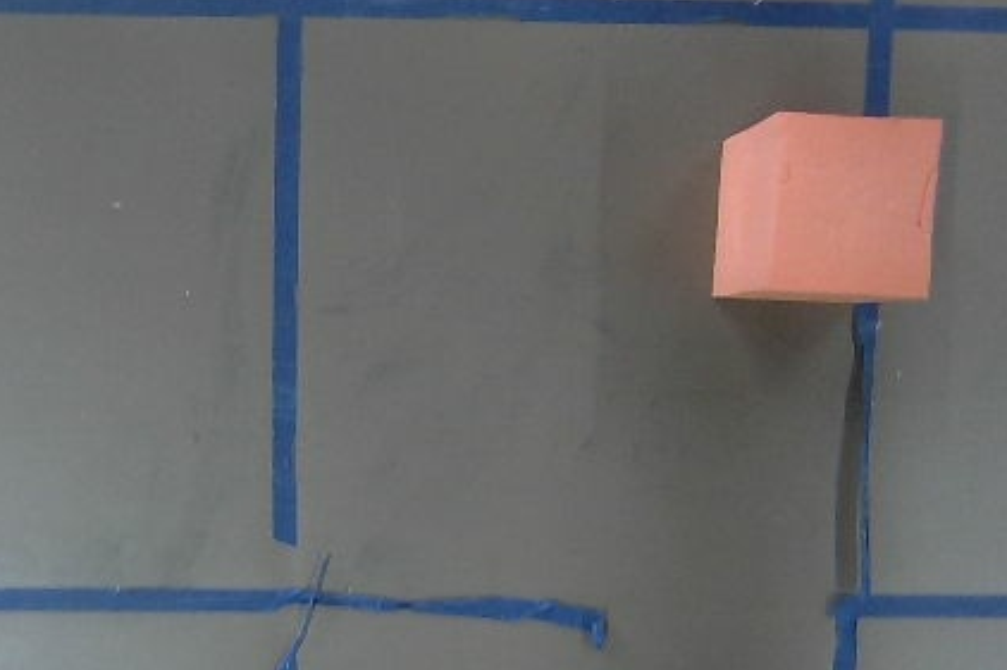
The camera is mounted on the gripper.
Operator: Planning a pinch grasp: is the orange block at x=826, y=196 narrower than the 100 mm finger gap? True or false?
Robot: true
